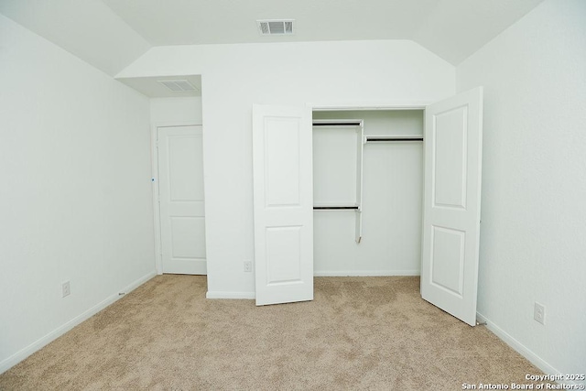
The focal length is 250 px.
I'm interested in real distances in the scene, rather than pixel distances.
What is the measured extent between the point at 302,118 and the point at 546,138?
1800 mm

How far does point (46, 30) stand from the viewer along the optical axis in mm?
1869

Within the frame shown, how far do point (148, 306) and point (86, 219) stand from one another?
1.03 m

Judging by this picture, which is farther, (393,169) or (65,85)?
(393,169)

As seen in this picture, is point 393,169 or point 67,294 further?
point 393,169

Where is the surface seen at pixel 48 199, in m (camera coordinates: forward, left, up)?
(1.95, 1.94, -0.03)

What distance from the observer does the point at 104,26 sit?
6.85 ft

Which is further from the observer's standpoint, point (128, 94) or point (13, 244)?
point (128, 94)

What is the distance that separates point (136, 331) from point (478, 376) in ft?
8.21

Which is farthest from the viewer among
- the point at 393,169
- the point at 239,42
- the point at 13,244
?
the point at 393,169

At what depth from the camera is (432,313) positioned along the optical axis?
226cm

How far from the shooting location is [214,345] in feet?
6.08

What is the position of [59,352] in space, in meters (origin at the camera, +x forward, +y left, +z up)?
(1.80, 1.71, -1.15)

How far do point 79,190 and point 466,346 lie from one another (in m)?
3.44

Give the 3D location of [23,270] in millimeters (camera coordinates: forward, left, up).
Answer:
(1761, 1931, -538)

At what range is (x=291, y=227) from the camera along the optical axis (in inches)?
97.7

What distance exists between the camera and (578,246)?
142 centimetres

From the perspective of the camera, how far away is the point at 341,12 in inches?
82.6

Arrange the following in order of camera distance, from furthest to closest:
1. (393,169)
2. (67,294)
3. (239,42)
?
(393,169)
(239,42)
(67,294)

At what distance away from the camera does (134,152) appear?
116 inches

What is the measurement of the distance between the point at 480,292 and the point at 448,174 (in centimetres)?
107

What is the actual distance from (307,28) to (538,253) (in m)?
2.55

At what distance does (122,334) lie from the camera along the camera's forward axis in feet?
6.58
